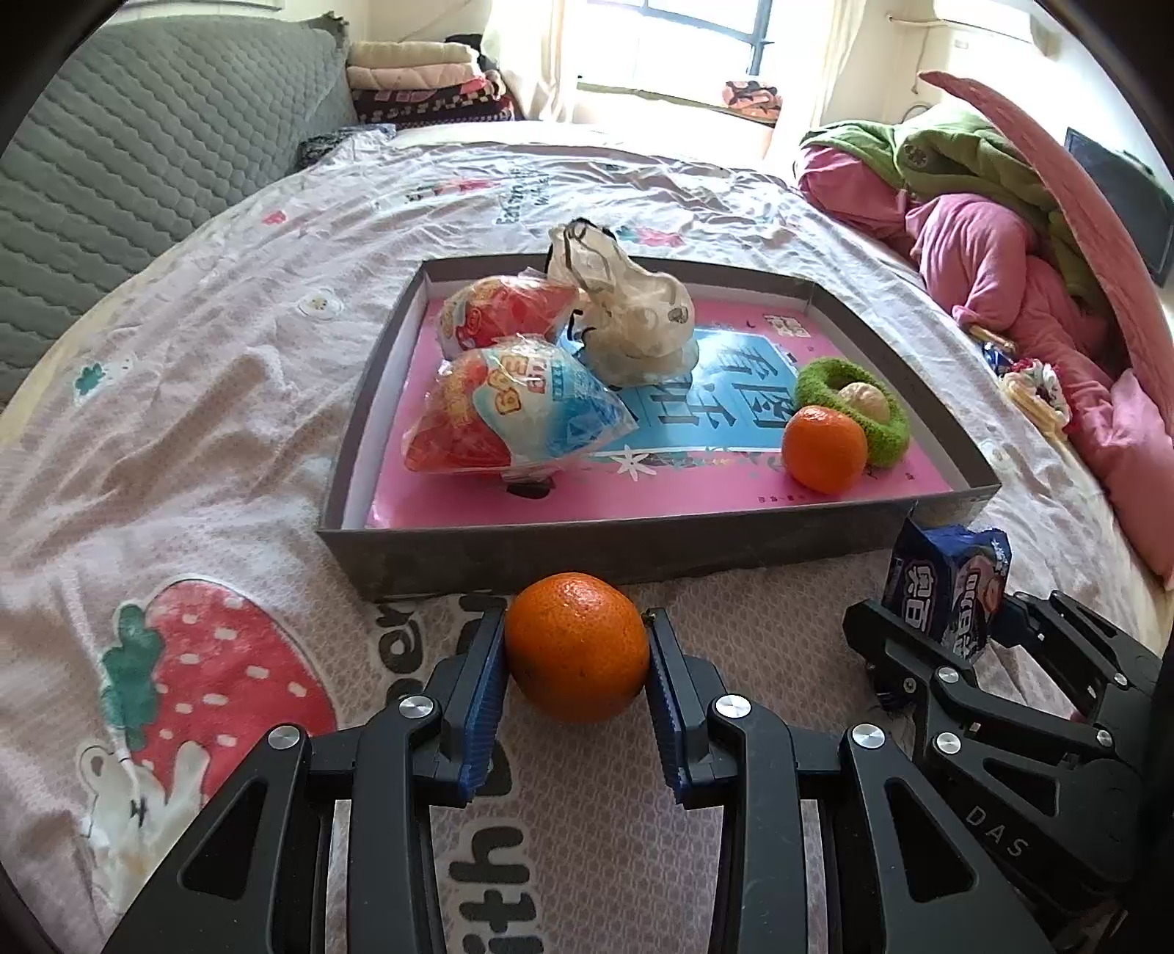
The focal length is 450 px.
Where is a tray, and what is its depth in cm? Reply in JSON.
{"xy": [624, 547], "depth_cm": 13.7}
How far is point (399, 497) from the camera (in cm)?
16.5
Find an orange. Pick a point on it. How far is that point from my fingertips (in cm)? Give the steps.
Where the fingertips would meet: at (579, 621), depth ≈ 13.1 cm
Orange: at (577, 646), depth ≈ 9.5 cm
Ahead = object depth − fingertip depth = 9.5 − 13.1 = -3.6 cm
Right of the fingertips ≈ 0.0 cm
Down from the fingertips ≈ -0.4 cm
Straight-line distance = √(ahead² + right² + down²) = √((-3.6)² + 0.0² + (-0.4)²) = 3.6 cm
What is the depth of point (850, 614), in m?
0.136
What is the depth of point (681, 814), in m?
0.110
